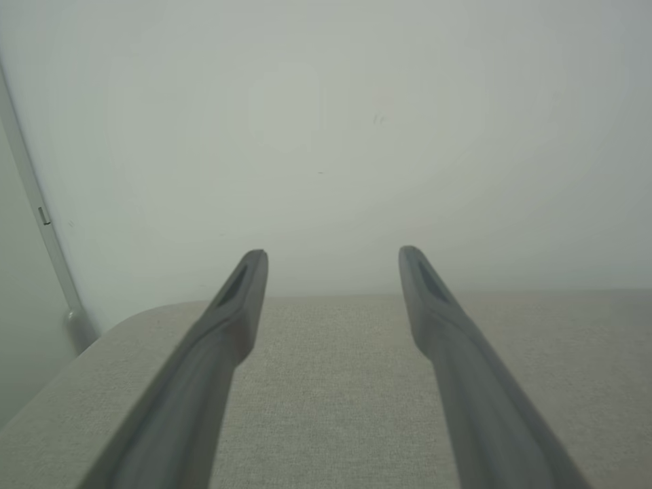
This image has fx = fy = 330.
- Work out how far point x=213, y=98 is from the camera's viewpoint.
1) 26.4 cm
2) 57.8 cm
- 2) 57.8 cm
- Distance of point x=117, y=277 from the lens?
1) 73.3 cm
2) 123.8 cm
- 1) 73.3 cm
- How far back from the lens is point x=443, y=356?
1) 4.3 cm
2) 7.2 cm
- 2) 7.2 cm
- What distance is point x=378, y=329 from the camera at?
1) 40.6 cm
2) 177.3 cm
3) 370.4 cm
4) 84.8 cm
- 1) 40.6 cm
- What is the direct line distance between point x=443, y=356 and point x=214, y=166?
1) 133.3 cm
2) 619.5 cm
3) 287.4 cm
4) 61.8 cm
- 4) 61.8 cm
